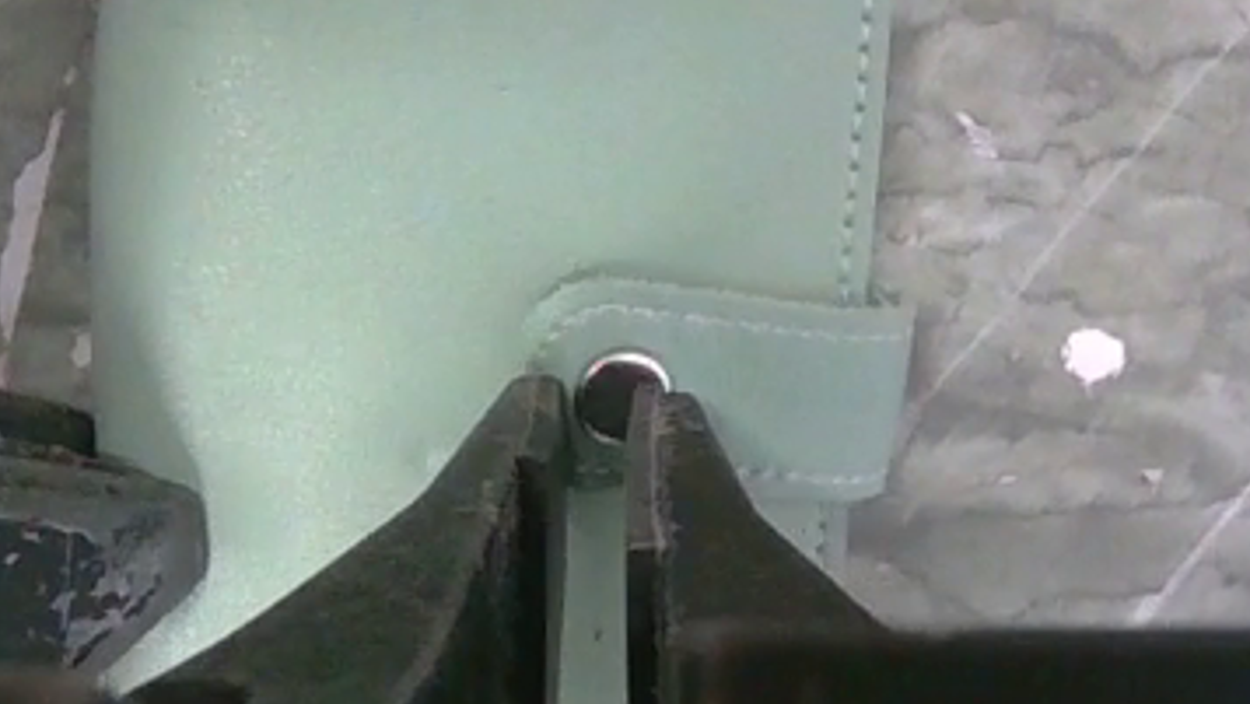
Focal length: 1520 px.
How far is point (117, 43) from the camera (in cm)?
15.1
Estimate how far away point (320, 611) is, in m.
0.090
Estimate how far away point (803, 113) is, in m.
0.151
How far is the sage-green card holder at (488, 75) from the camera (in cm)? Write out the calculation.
Actual span ≈ 7.8 cm
Edges: (97, 254), (871, 243)
Span in the image = √((871 - 97)² + (254 - 243)²) = 774 px
Depth = focal length · actual span / span in the image = 1520 · 7.8 / 774 = 15.3 cm
